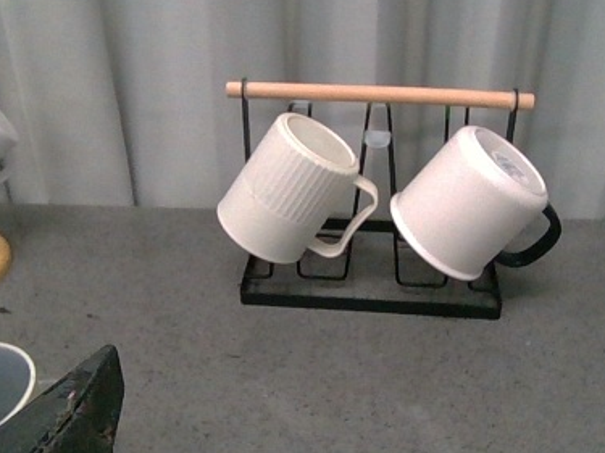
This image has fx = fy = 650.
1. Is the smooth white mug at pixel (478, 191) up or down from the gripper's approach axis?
down
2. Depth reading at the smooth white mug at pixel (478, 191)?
roughly 455 mm
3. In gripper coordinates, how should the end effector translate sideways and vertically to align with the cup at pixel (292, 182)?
left by 30 mm, down by 146 mm
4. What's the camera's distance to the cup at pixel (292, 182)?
roughly 476 mm
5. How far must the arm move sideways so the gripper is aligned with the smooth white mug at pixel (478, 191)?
right by 103 mm
